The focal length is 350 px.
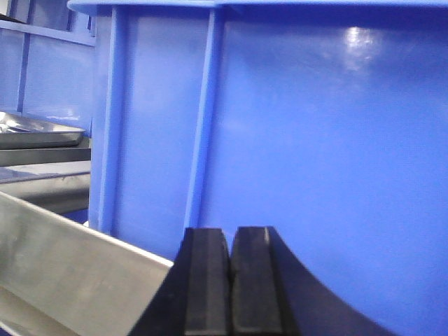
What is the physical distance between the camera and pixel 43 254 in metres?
0.25

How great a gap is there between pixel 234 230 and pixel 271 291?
0.14 m

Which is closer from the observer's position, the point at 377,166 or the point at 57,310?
the point at 377,166

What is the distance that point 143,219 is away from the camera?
22.6 centimetres

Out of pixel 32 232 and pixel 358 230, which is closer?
pixel 358 230

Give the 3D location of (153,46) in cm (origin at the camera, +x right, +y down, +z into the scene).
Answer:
(-4.1, -6.3, 20.1)

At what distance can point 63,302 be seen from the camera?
0.24 m

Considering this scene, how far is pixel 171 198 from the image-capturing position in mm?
213

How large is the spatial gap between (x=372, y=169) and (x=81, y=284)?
0.19m

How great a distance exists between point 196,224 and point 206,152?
46 mm

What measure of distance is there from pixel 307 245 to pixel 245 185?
0.04 meters

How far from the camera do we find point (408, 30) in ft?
0.46

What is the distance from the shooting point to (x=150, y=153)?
215 mm

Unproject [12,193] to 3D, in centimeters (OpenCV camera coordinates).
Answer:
(-17.2, 3.1, 28.6)

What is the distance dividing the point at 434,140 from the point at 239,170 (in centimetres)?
9.0

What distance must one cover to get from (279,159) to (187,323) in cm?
11.6

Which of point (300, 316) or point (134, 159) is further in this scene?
point (134, 159)

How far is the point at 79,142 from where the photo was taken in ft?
1.86

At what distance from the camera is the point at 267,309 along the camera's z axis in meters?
0.07

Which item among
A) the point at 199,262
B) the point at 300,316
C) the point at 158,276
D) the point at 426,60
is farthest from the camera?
the point at 158,276

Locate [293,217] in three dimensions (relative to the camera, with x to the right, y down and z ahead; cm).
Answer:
(3.5, 3.1, 17.5)

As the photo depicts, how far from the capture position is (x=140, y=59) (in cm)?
20.7

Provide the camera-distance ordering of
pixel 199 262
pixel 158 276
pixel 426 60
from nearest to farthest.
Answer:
pixel 199 262
pixel 426 60
pixel 158 276
